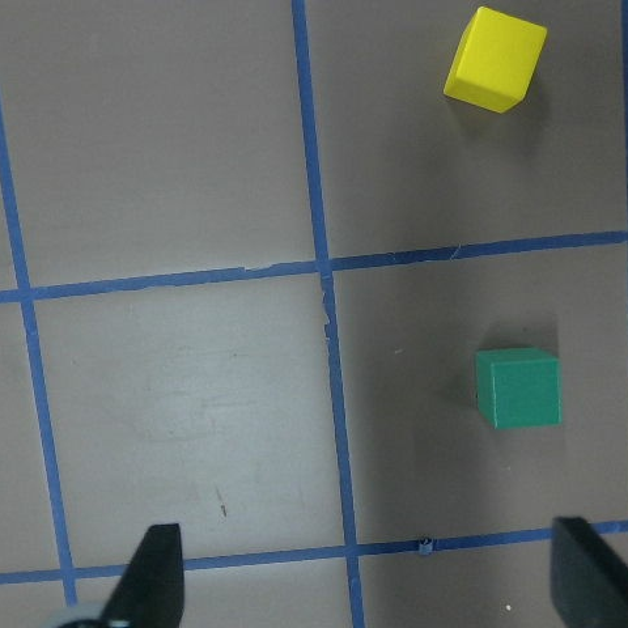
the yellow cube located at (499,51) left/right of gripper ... right
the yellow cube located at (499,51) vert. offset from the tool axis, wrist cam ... up: 206 mm
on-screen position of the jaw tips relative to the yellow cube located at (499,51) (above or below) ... below
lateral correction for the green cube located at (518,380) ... right: 131 mm
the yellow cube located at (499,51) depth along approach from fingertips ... 272 mm
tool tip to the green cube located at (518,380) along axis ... 275 mm
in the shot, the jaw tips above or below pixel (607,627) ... above
